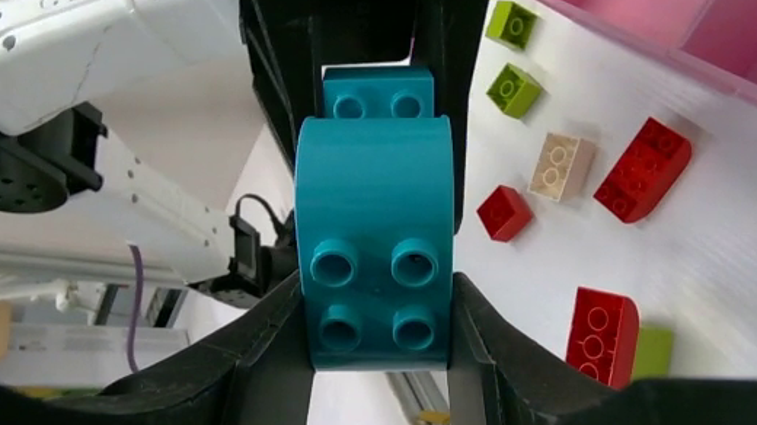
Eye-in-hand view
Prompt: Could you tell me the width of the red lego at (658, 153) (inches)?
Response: Roughly 1.3 in.

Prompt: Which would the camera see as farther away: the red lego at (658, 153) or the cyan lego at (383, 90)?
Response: It would be the red lego.

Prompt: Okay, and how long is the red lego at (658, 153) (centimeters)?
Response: Maybe 6.2 cm.

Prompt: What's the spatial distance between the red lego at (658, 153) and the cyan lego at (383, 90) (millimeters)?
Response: Straight line: 252 mm.

